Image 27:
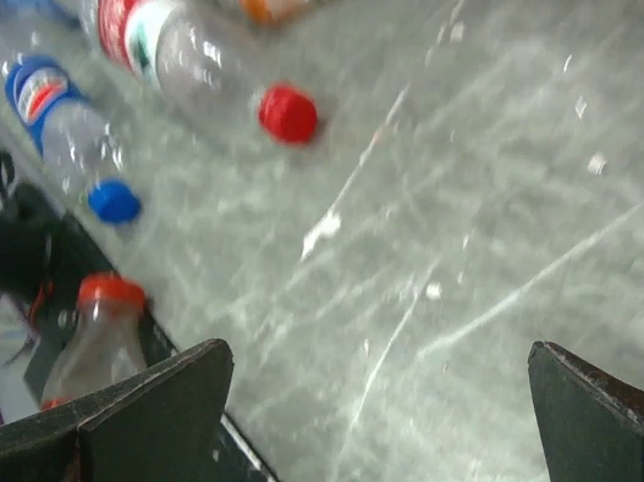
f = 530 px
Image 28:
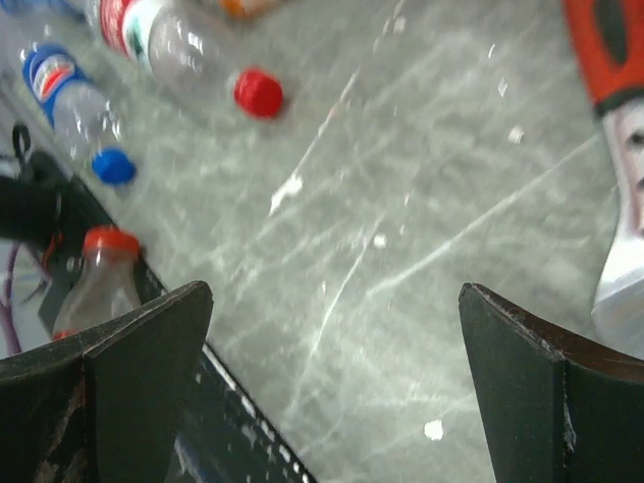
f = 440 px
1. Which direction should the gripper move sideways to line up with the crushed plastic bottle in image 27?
left
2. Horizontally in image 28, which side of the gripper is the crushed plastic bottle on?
left
